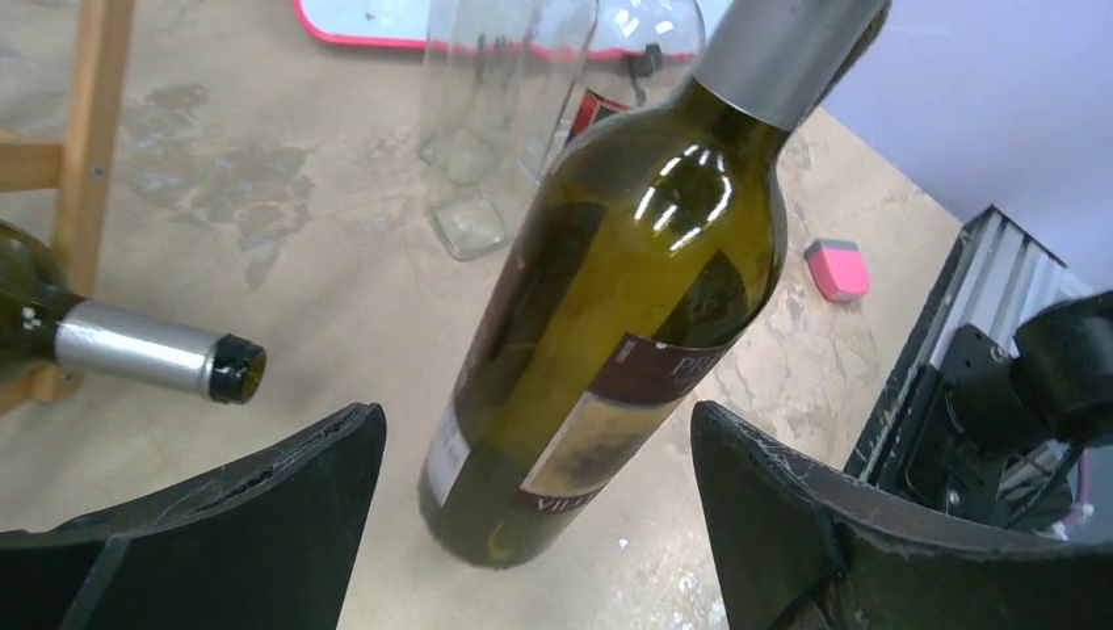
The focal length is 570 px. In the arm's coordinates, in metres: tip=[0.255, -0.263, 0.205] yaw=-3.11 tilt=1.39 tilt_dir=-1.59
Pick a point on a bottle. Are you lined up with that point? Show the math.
Bottle: at (639, 276)
Spot straight below the gripper: (496, 476)
Offset right in the image ≈ 0.018 m
Offset up in the image ≈ 0.025 m
Image right, in the arm's axes = (cos(yaw), sin(yaw)) = (cos(-3.11), sin(-3.11)) = (-1.000, -0.032)
Image up, in the arm's axes = (-sin(yaw), cos(yaw)) = (0.032, -1.000)
Move = offset right × image right + offset up × image up = 0.018 × (-1.000, -0.032) + 0.025 × (0.032, -1.000) = (-0.017, -0.026) m
Goal = tip + move = (0.255, -0.263) + (-0.017, -0.026) = (0.238, -0.289) m
Length of the move = √((-0.017)² + (-0.026)²) = 0.031 m
Lined up (within 0.02 m)? 0.031 ≥ 0.02, so no
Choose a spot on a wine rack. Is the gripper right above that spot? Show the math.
Wine rack: at (67, 164)
Spot straight below the gripper: (496, 476)
Offset right in the image ≈ -0.192 m
Offset up in the image ≈ 0.129 m
Image right, in the arm's axes = (cos(yaw), sin(yaw)) = (cos(-3.11), sin(-3.11)) = (-1.000, -0.032)
Image up, in the arm's axes = (-sin(yaw), cos(yaw)) = (0.032, -1.000)
Move = offset right × image right + offset up × image up = -0.192 × (-1.000, -0.032) + 0.129 × (0.032, -1.000) = (0.196, -0.123) m
Goal = tip + move = (0.255, -0.263) + (0.196, -0.123) = (0.451, -0.386) m
Length of the move = √(0.196² + (-0.123)²) = 0.231 m
Lined up (within 0.02 m)? 0.231 ≥ 0.02, so no
